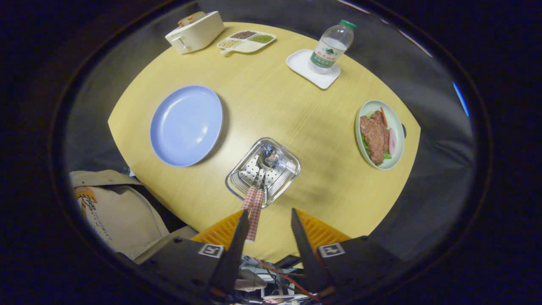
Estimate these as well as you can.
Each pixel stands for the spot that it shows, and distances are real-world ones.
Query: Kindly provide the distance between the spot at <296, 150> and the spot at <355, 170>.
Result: 16.8 centimeters.
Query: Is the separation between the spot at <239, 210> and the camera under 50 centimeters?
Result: Yep.
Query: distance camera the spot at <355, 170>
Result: 31.1 centimeters.
